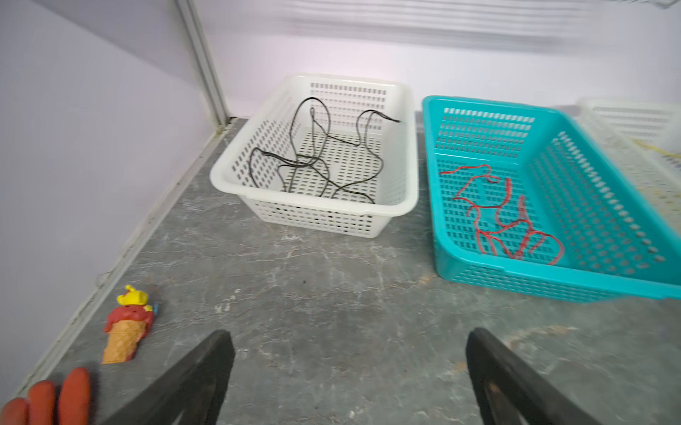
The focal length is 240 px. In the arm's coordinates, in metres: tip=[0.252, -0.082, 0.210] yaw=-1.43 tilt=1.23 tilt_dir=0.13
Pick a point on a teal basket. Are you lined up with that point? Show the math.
Teal basket: pixel (620, 259)
Going straight down, the gripper lands at: (334, 413)
Error right in the picture ≈ 0.348 m
Error up in the picture ≈ 0.130 m
Picture right, in the arm's axes = (cos(yaw), sin(yaw)) = (cos(-1.43), sin(-1.43)) = (0.140, -0.990)
Picture up, in the arm's axes = (-sin(yaw), cos(yaw)) = (0.990, 0.140)
Move = error right × picture right + error up × picture up = 0.348 × (0.140, -0.990) + 0.130 × (0.990, 0.140) = (0.177, -0.326) m
Target = tip + move = (0.252, -0.082) + (0.177, -0.326) = (0.429, -0.408) m
Distance to move = √(0.177² + (-0.326)²) = 0.371 m
Lined up (within 0.02 m)? 0.371 ≥ 0.02, so no
